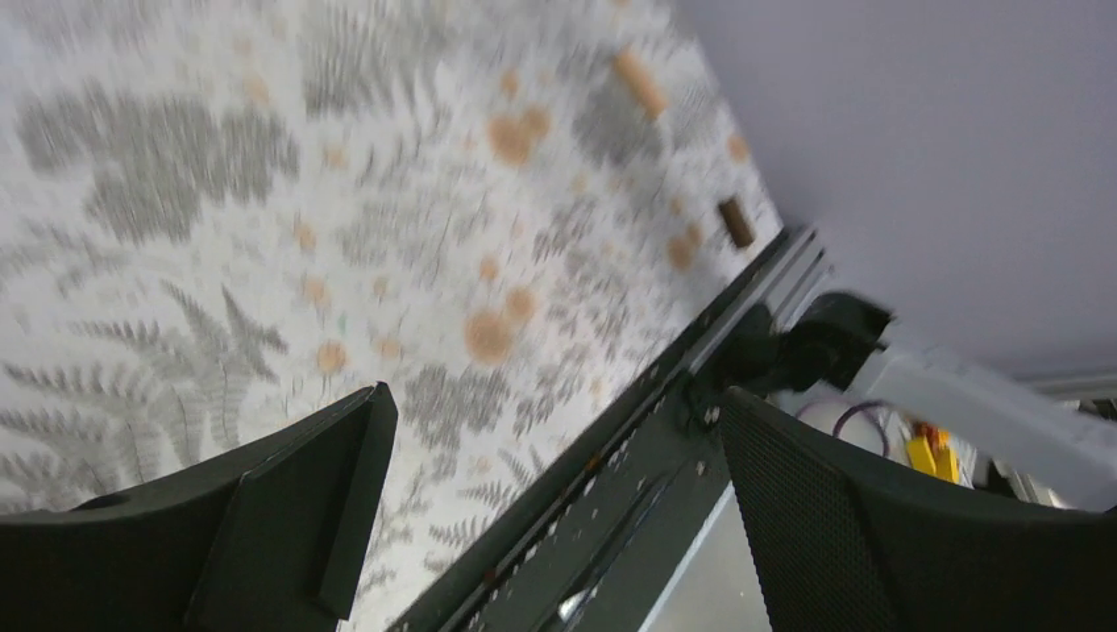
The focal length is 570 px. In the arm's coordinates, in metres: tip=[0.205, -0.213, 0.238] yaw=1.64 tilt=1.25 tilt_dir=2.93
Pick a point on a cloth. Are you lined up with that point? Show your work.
Cloth: pixel (343, 196)
Going straight down, the gripper lands at: (296, 440)
Offset right in the image ≈ 0.011 m
Offset up in the image ≈ 0.158 m
Image right, in the arm's axes = (cos(yaw), sin(yaw)) = (cos(1.64), sin(1.64)) = (-0.069, 0.998)
Image up, in the arm's axes = (-sin(yaw), cos(yaw)) = (-0.998, -0.069)
Move = offset right × image right + offset up × image up = 0.011 × (-0.069, 0.998) + 0.158 × (-0.998, -0.069) = (-0.158, 0.000) m
Goal = tip + move = (0.205, -0.213) + (-0.158, 0.000) = (0.047, -0.213) m
Length of the move = √((-0.158)² + 0.000²) = 0.158 m
Lined up (within 0.02 m)? 0.158 ≥ 0.02, so no
